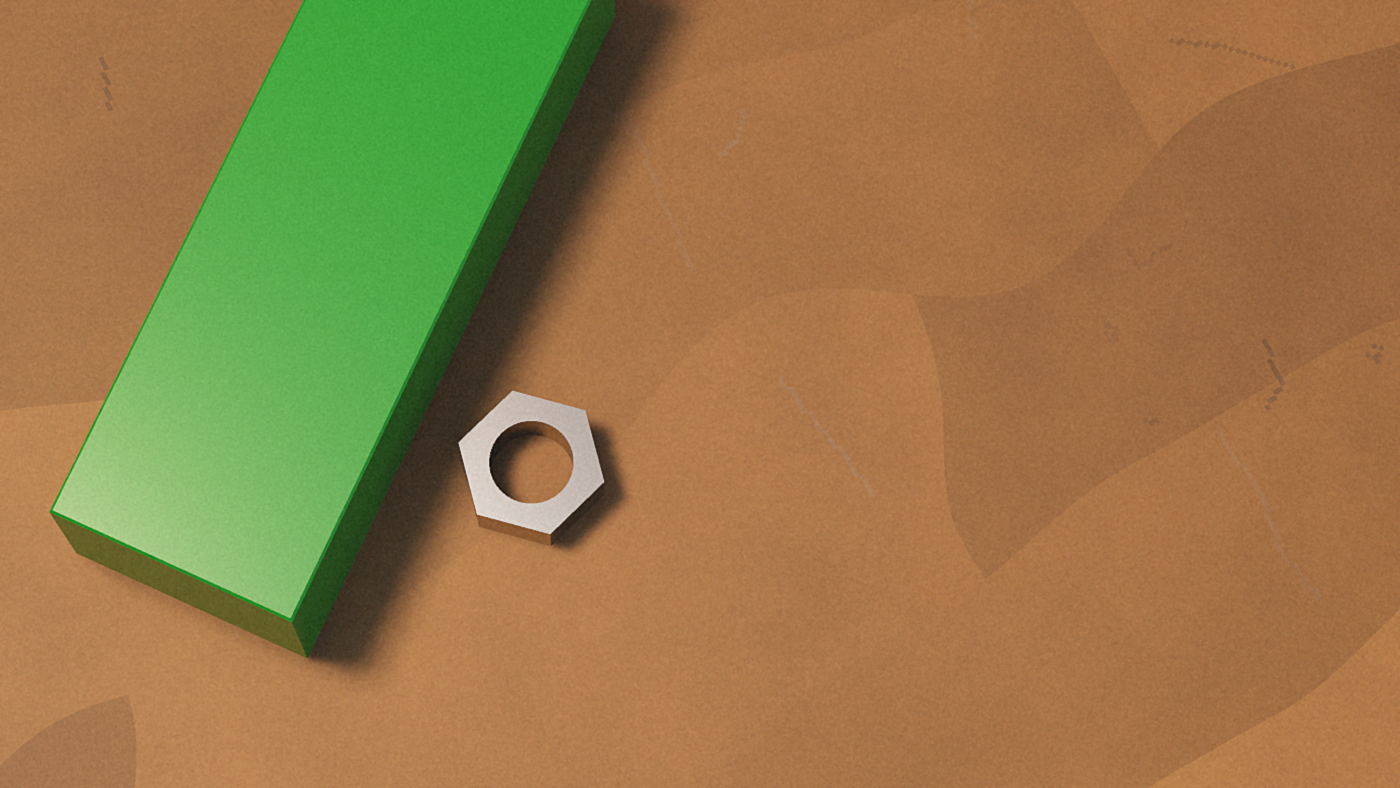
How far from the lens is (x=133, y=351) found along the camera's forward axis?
0.615 m

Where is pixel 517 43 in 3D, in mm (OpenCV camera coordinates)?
(-26, -51, 626)

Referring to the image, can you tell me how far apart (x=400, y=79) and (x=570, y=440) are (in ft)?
0.193

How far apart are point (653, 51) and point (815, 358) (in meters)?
0.054

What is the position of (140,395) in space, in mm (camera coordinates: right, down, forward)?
(-79, 0, 614)

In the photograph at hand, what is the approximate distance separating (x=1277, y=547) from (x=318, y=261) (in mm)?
149

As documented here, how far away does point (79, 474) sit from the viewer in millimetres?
611

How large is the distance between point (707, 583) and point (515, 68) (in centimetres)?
8.2

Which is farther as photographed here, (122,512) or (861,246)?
(861,246)

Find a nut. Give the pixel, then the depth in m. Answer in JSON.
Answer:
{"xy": [524, 422], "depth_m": 0.639}

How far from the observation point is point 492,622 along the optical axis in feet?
2.106

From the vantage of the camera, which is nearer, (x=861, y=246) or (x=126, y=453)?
(x=126, y=453)

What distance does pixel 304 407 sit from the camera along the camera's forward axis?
614 millimetres

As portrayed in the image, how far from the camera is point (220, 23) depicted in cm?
66.1

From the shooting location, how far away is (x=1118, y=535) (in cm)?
64.7

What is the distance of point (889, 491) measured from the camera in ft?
2.125

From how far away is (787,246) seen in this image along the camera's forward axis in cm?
65.5
